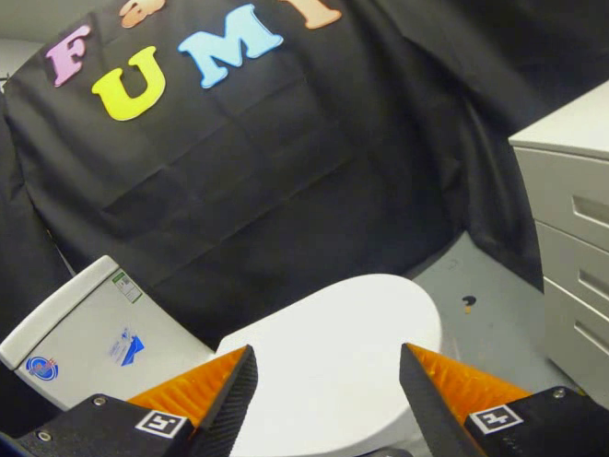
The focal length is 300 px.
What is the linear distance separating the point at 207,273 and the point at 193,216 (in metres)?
0.250

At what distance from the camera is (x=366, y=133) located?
107.7 cm

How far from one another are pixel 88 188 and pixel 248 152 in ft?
2.198

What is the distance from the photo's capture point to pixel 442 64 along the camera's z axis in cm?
81.0

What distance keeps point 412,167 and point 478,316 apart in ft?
2.299

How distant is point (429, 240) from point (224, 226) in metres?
0.830

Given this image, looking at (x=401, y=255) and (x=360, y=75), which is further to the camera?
(x=401, y=255)

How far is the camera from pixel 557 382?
15.68 inches

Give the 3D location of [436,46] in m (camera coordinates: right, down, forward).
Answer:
(0.429, -0.712, 0.776)

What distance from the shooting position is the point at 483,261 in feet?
3.080

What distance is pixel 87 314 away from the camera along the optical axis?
0.387m

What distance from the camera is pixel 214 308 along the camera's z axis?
112.0 centimetres

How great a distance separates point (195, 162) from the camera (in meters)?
1.047

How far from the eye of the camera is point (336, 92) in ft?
3.399

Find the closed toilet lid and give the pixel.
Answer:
(333, 359)

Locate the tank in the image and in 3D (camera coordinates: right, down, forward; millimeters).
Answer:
(88, 332), at (-354, 190, 369)

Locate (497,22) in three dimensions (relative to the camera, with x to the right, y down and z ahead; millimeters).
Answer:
(523, -674, 520)

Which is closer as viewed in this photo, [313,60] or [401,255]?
[313,60]

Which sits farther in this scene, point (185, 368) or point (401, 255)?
point (401, 255)
